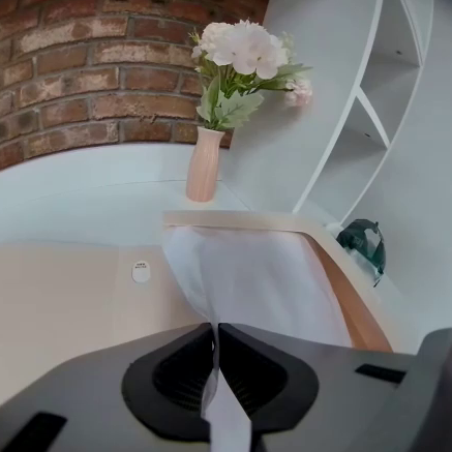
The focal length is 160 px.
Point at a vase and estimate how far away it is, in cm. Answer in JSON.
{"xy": [205, 163], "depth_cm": 24.9}
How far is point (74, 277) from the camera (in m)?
0.14
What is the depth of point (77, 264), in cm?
15.1
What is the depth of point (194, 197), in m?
0.29
